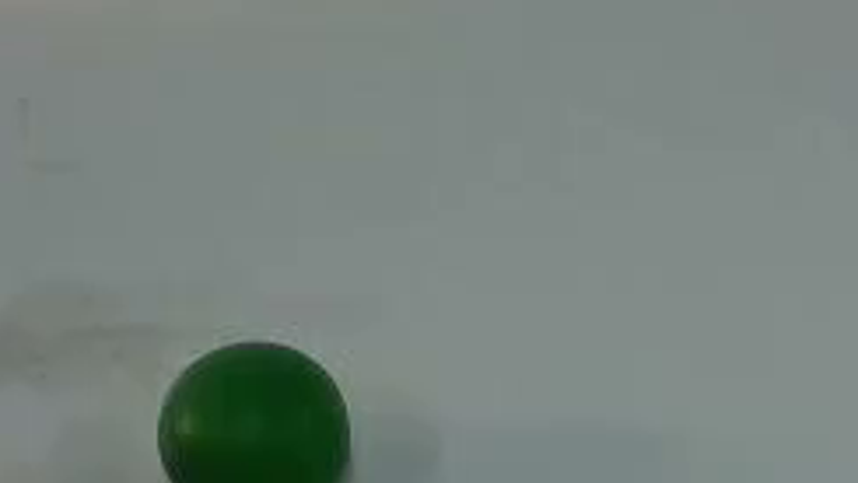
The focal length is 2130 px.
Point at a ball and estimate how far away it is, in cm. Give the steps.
Pixel: (257, 442)
Edges: (159, 435), (348, 435)
Size in pixels = 348 - 159 = 189 px
Real size ~ 4.2 cm
Distance from the camera = focal length * real size / size in pixels = 2130 * 4.2 / 189 = 47.3 cm
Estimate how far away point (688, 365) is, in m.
0.528
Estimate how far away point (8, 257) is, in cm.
56.2
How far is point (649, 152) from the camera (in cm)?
58.0
